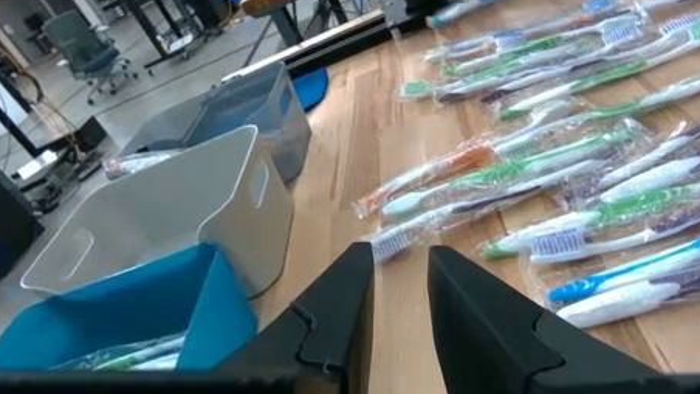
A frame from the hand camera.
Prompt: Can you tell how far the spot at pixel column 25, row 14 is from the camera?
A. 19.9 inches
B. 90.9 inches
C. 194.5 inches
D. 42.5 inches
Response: C

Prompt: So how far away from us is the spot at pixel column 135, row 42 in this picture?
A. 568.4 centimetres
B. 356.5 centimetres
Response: A

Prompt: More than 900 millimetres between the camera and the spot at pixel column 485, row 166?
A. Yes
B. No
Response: B

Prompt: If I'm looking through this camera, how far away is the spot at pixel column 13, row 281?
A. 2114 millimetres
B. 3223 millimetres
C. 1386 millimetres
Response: B

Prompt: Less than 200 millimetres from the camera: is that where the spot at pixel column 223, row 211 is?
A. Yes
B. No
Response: B

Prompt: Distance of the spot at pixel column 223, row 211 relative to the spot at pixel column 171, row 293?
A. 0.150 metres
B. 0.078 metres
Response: B

